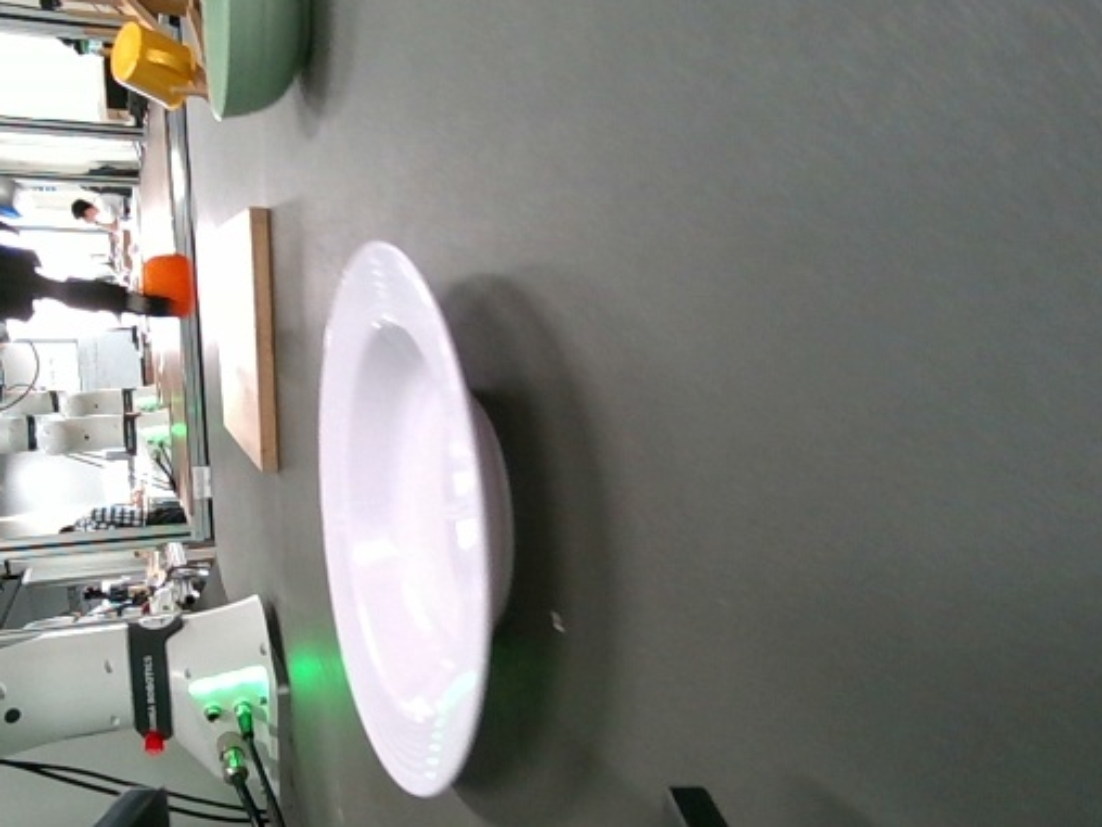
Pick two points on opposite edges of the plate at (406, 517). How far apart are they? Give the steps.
Real size ≈ 19.0 cm
Edges: (394, 246), (440, 794)
Size in pixels = √((440 − 394)² + (794 − 246)²) = 550 px
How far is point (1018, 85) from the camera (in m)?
0.126
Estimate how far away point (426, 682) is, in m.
0.339
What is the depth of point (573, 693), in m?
0.269
